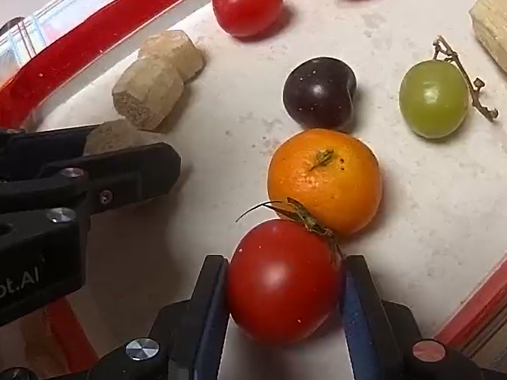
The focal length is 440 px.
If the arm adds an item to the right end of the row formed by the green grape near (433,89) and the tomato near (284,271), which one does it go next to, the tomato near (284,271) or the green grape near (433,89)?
the green grape
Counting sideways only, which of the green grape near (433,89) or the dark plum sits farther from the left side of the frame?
the green grape
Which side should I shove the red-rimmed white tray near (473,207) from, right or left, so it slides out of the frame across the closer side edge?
left
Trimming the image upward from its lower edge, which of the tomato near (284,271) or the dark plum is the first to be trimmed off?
the tomato
